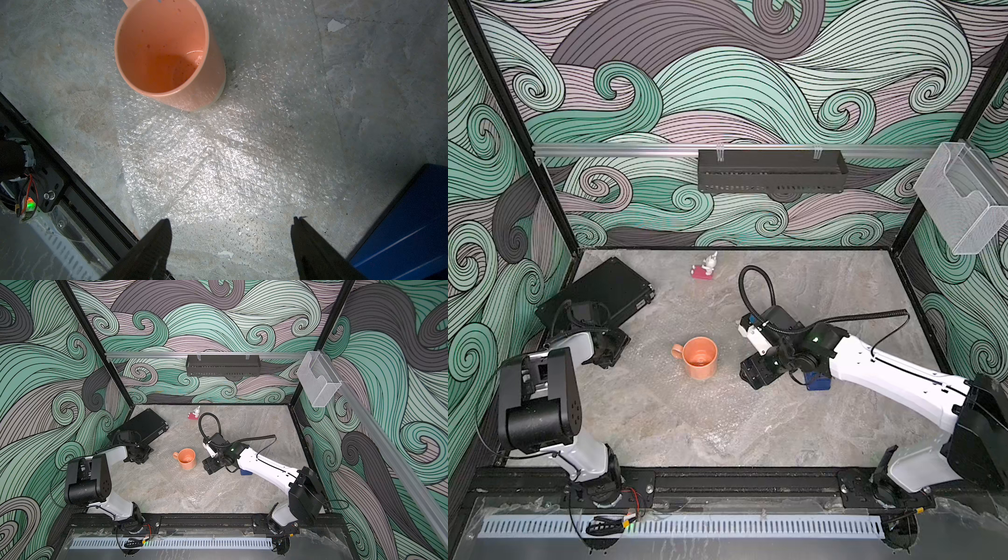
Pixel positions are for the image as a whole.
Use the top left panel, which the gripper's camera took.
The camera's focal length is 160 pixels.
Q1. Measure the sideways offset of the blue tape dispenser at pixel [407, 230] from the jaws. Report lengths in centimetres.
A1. right: 17.6 centimetres

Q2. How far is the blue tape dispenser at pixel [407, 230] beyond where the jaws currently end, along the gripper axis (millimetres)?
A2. 39 millimetres

